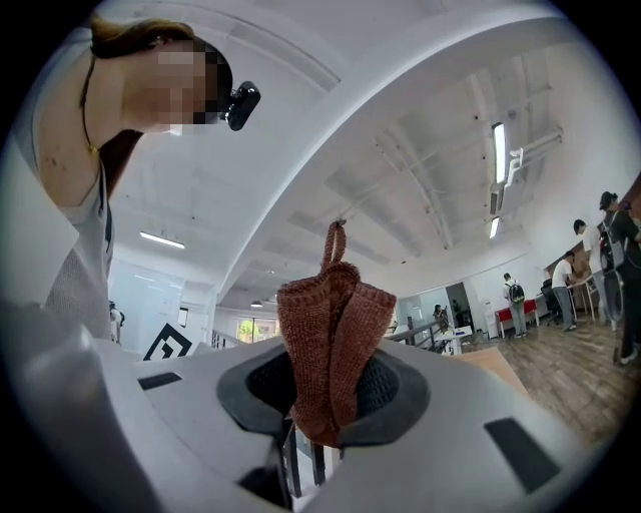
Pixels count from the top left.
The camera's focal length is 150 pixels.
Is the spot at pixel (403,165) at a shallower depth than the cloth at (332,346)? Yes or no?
no
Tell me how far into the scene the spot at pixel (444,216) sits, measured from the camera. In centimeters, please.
338.3
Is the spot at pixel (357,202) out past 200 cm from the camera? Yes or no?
yes
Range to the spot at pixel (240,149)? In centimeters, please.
205.8
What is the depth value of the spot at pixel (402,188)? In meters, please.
2.803
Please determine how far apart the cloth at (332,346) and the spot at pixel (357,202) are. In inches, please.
131.6
